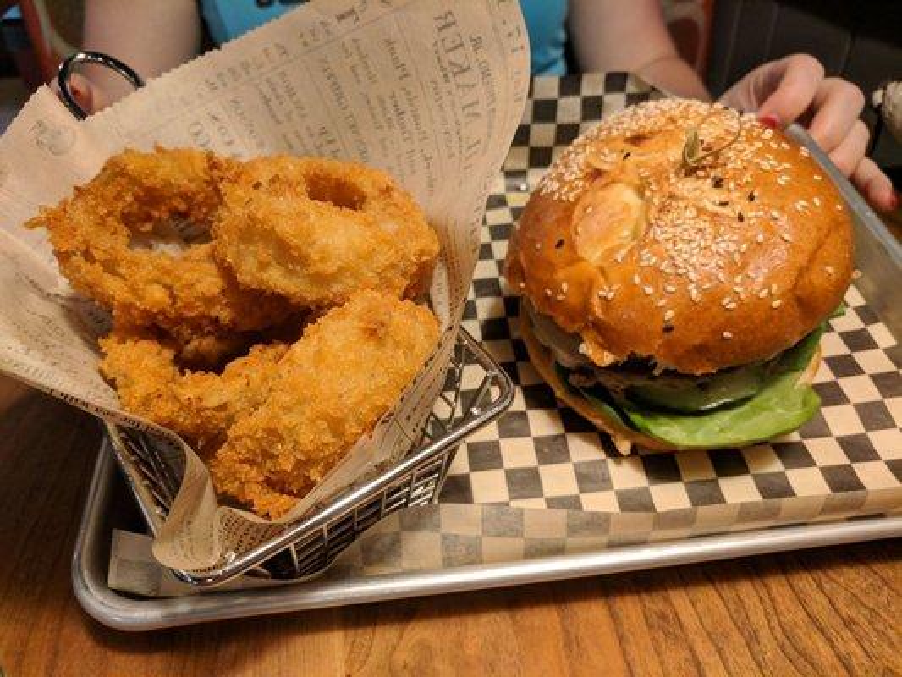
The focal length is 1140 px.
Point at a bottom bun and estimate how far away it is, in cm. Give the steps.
Position in the image: (594, 413)
Edge pixels: (537, 369), (808, 383)
Size in the image = √((808 - 537)² + (383 - 369)²) = 271 px
Real size ≈ 9.8 cm
Depth = focal length · real size / size in the image = 1140 · 9.8 / 271 = 41.2 cm
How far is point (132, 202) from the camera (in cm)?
38.6
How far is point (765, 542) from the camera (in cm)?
36.4
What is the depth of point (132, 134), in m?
0.414
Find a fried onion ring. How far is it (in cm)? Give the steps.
Position in the image: (153, 271)
Edge pixels: (82, 187), (254, 329)
Size in the image = √((254 - 82)² + (329 - 187)²) = 223 px
Real size ≈ 7.3 cm
Depth = focal length · real size / size in the image = 1140 · 7.3 / 223 = 37.3 cm
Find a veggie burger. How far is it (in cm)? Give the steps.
Position in the image: (681, 275)
Edge pixels: (681, 447), (684, 102)
Size in the image = √((684 - 681)² + (447 - 102)²) = 345 px
Real size ≈ 12.1 cm
Depth = focal length · real size / size in the image = 1140 · 12.1 / 345 = 40.0 cm
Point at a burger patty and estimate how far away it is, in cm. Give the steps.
Position in the image: (665, 383)
Edge pixels: (557, 363), (801, 366)
Size in the image = √((801 - 557)² + (366 - 363)²) = 244 px
Real size ≈ 8.7 cm
Depth = focal length · real size / size in the image = 1140 · 8.7 / 244 = 40.6 cm
